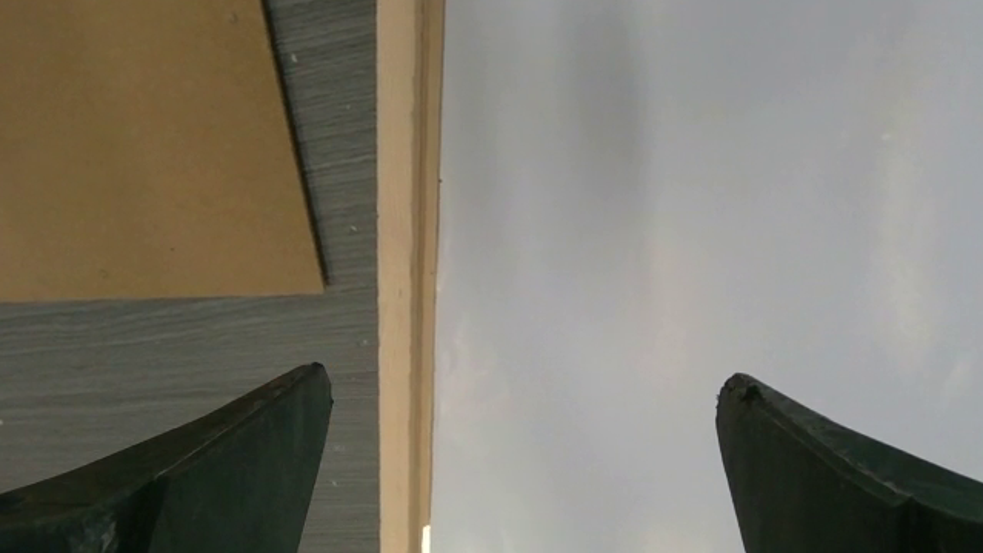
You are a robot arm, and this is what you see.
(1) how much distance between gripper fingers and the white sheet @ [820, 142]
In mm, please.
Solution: 154 mm.
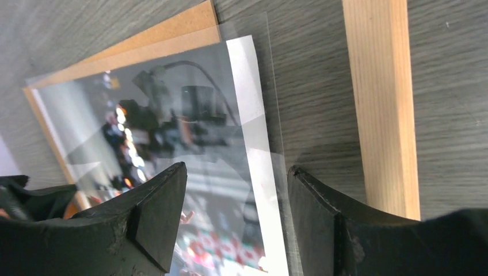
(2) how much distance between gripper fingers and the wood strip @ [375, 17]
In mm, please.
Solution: 102 mm.
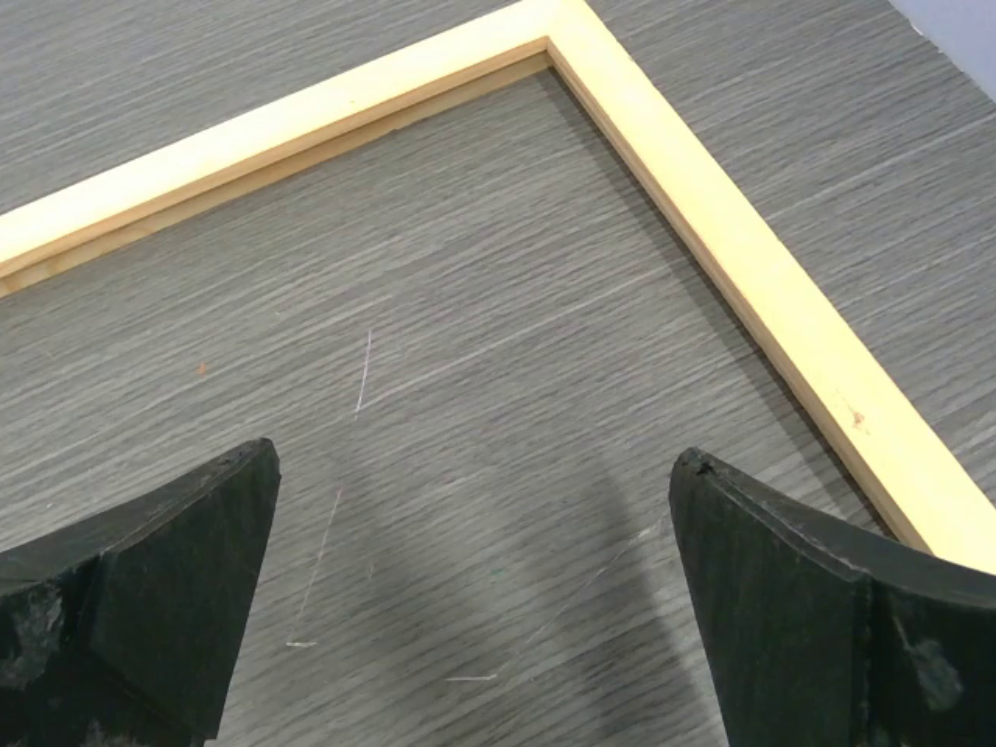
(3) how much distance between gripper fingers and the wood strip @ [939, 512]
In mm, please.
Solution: 123 mm.
